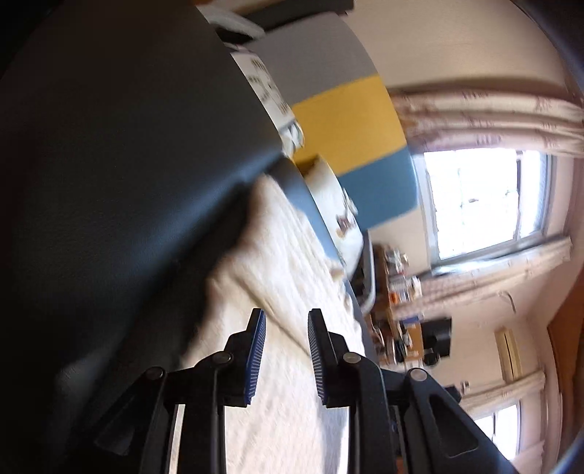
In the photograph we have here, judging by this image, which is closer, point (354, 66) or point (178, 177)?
point (178, 177)

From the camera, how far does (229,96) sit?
26.2cm

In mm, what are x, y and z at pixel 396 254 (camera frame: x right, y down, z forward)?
(837, 23, 1609)

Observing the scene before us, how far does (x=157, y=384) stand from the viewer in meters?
0.06

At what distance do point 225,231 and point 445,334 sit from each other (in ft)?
9.91

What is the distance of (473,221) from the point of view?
1.46 metres

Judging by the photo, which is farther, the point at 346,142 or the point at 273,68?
the point at 346,142

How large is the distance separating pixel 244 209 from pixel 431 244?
1902 millimetres

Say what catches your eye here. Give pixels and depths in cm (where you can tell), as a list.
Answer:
- desk (381,284): 148.4 cm
- sweater (292,401)

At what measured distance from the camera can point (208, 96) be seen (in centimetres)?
22.0

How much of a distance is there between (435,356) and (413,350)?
0.60 metres

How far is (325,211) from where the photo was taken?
900mm

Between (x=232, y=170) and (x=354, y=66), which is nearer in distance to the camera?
(x=232, y=170)

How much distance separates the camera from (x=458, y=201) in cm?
139.7

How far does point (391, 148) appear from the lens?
95.7cm

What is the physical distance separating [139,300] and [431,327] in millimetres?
2951

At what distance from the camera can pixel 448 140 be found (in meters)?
0.90

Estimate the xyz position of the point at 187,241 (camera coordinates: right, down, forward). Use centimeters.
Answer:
(-8.1, -0.8, 16.5)
